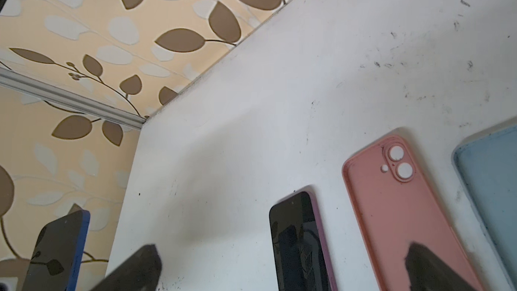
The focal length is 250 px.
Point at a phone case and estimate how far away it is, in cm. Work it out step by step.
Pixel: (398, 212)
Endpoints: (369, 256), (446, 217)
Span in the image = √((446 − 369)² + (256 − 217)²) = 86 px
Physical span ≈ 7.3 cm
Distance = focal length × physical span ÷ span in the image = 250 × 7.3 ÷ 86 = 21.2 cm
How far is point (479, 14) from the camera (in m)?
0.241
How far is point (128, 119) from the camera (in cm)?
86.2
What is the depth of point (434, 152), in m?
0.228
